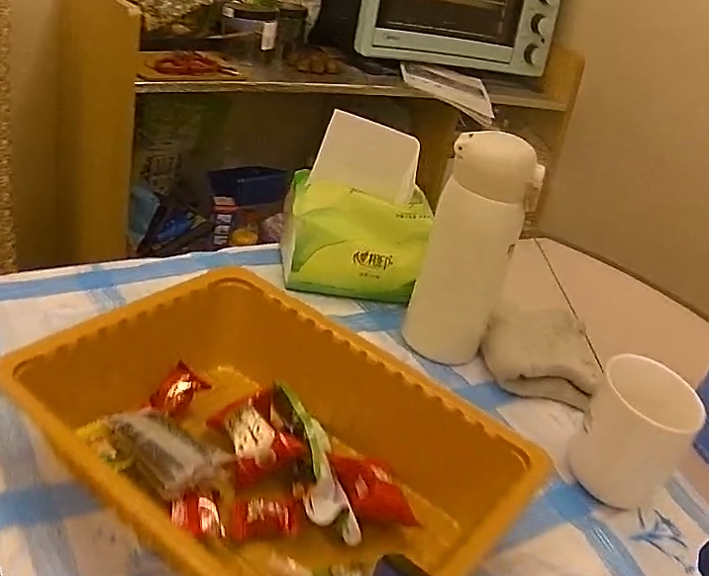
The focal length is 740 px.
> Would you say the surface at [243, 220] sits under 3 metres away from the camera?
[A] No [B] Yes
B
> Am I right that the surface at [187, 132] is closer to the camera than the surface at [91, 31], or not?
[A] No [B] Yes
A
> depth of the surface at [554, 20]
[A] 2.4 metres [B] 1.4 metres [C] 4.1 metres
B
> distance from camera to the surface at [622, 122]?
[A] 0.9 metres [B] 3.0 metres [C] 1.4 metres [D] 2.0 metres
C
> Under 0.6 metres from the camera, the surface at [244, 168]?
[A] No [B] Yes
A
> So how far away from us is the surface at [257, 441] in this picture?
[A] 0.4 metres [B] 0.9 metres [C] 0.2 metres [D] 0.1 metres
A
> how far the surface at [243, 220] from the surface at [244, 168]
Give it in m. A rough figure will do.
0.2 metres
